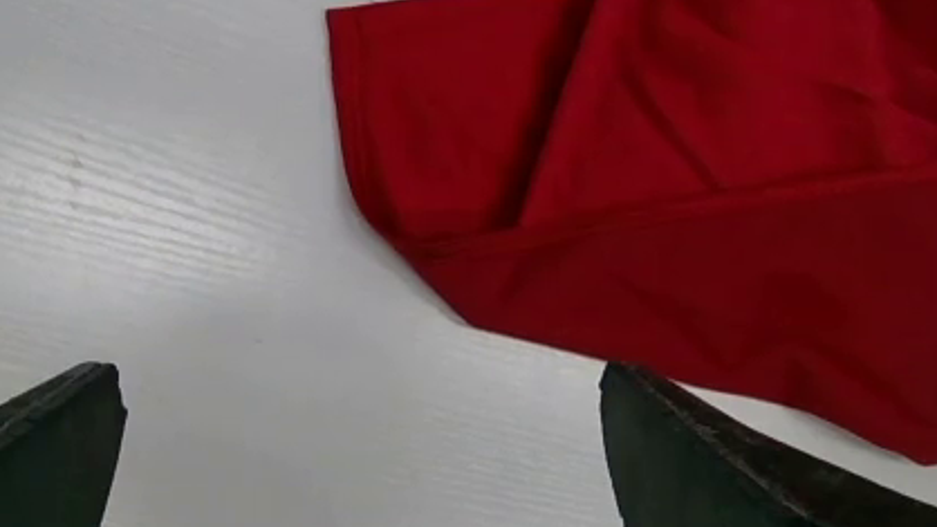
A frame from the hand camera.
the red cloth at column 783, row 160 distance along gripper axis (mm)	174
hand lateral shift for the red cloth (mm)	right: 161
